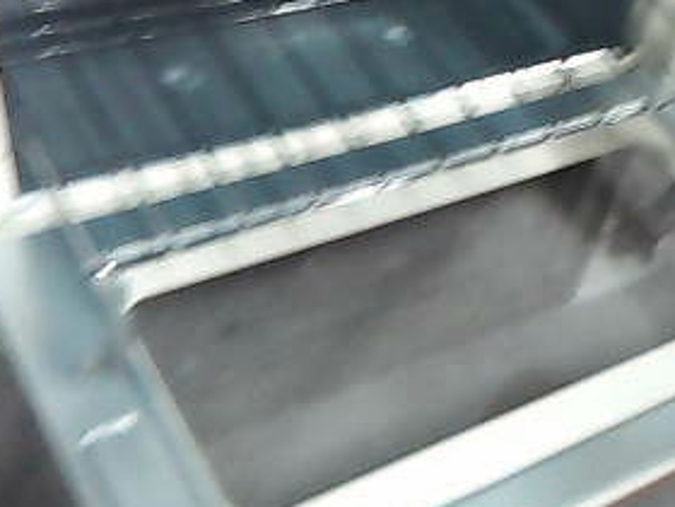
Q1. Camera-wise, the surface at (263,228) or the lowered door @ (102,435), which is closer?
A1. the lowered door @ (102,435)

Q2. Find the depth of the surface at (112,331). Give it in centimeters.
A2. about 34.3 centimeters

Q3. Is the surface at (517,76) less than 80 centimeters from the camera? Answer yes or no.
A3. yes

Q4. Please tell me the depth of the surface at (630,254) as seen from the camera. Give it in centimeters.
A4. about 45.3 centimeters

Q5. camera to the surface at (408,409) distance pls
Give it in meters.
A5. about 0.388 meters

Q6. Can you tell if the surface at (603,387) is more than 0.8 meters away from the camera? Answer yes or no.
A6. no

